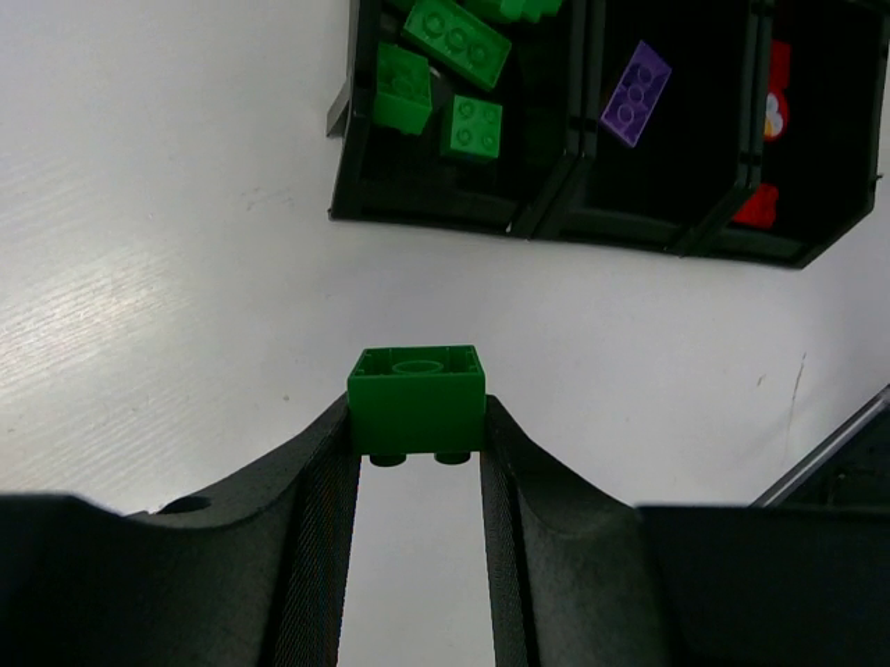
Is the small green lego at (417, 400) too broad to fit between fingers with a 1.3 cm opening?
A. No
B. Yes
B
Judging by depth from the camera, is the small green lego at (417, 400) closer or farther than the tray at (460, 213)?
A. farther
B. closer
B
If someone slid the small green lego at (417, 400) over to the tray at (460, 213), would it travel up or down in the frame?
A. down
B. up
B
